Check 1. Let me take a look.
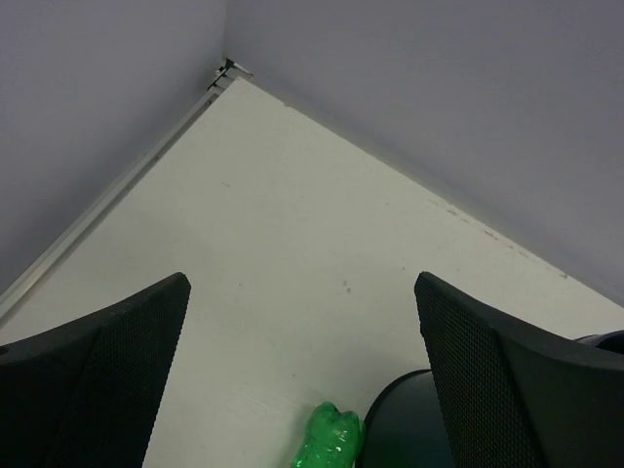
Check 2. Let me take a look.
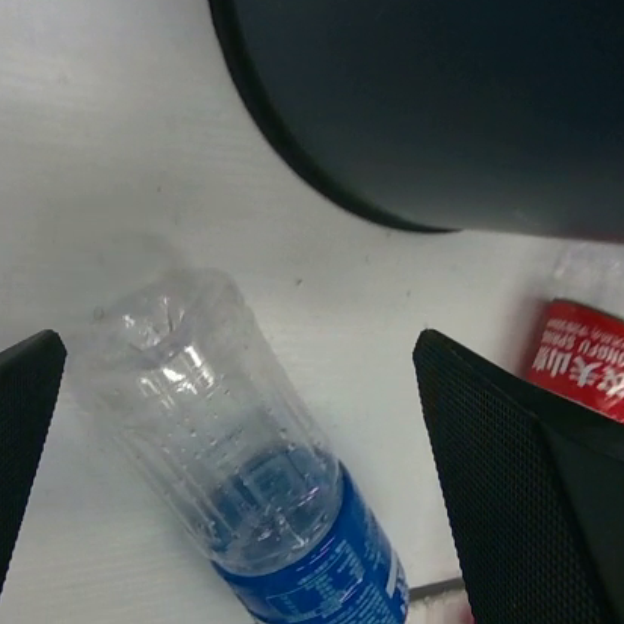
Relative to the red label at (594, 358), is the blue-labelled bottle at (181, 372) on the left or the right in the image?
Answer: left
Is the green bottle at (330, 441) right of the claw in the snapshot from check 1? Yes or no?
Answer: yes
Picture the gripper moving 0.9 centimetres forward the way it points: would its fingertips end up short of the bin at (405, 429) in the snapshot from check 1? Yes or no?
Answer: yes
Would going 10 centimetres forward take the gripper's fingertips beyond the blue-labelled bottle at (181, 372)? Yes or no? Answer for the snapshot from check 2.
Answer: yes
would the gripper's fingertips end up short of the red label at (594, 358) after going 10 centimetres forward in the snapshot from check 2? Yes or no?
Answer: no
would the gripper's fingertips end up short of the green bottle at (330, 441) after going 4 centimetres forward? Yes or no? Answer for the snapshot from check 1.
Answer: no
